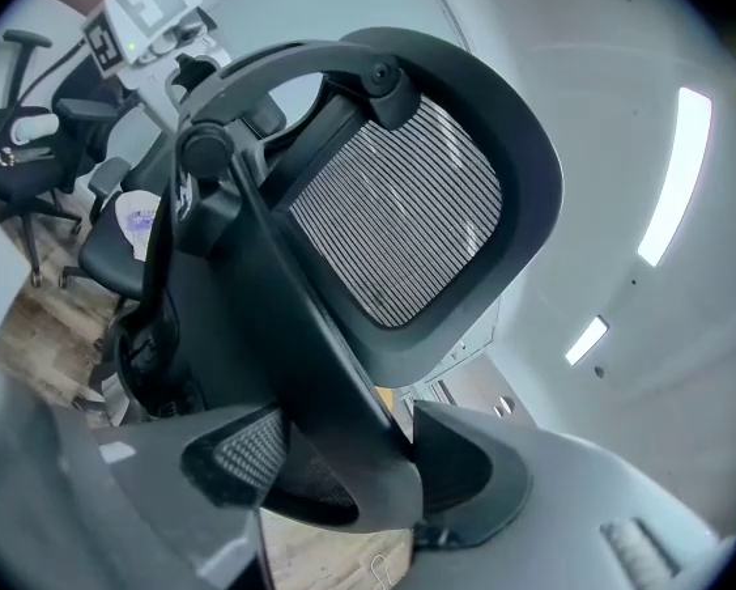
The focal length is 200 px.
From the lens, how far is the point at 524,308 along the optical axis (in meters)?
2.939

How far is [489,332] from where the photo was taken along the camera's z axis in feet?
10.966

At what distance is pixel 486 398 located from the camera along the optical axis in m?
3.463

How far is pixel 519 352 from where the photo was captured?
3134 millimetres

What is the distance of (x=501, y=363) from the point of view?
11.290 feet
